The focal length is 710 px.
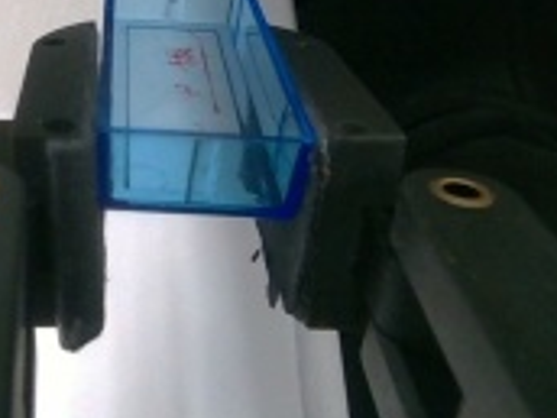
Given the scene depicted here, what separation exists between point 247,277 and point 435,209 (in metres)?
0.12

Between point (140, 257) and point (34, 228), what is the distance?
0.360 feet

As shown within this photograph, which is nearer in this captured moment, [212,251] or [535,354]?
[535,354]

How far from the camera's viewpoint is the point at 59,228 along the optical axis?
0.08 meters

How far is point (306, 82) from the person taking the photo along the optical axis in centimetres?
10.0

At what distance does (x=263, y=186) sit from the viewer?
0.09m

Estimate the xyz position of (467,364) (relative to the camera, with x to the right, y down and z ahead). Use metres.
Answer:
(0.016, 0.013, 0.066)

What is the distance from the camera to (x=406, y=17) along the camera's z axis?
0.30m

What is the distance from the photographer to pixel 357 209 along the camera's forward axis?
0.09 metres

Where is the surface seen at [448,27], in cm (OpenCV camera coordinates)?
(6.6, -7.3, 29.5)

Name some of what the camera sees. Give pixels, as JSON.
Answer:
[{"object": "clear blue plastic cap", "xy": [192, 111]}]

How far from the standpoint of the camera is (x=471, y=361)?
66 mm

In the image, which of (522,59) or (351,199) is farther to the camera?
(522,59)

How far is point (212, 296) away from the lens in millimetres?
193

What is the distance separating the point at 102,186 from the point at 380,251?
0.115ft

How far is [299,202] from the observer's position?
9.3cm

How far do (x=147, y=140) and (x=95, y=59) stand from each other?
0.082 feet

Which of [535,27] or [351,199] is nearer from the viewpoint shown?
[351,199]
